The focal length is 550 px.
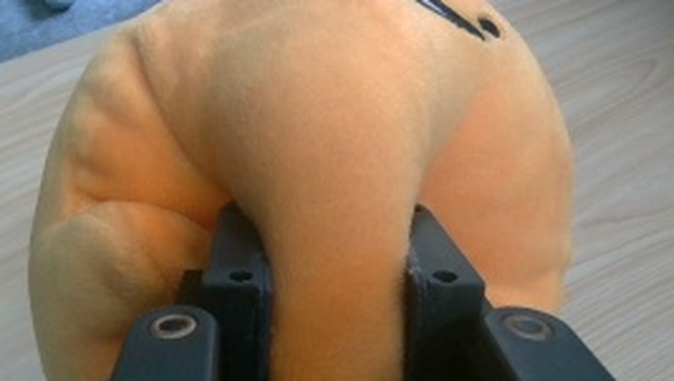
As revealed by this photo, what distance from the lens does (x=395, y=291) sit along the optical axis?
3.27 inches

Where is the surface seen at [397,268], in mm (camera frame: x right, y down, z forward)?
(9, 12, 84)

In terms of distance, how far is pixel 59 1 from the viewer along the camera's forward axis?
131.8 centimetres

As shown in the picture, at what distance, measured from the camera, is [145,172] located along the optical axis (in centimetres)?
9.9

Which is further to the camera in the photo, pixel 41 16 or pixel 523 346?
pixel 41 16

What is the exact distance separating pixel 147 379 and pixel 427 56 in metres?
0.071

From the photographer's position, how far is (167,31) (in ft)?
0.340

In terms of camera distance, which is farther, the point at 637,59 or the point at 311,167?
the point at 637,59

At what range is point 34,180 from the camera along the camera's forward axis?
25.6 centimetres

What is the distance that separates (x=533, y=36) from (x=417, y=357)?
31.1cm

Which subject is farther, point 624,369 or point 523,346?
point 624,369

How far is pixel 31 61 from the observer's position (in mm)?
305

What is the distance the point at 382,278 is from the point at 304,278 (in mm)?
12

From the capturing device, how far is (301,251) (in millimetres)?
83

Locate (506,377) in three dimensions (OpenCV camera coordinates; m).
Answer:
(0.020, 0.022, 0.066)

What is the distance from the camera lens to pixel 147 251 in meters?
0.094

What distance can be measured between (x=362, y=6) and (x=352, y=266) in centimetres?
4.7

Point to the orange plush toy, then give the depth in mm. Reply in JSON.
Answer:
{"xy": [324, 109], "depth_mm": 87}
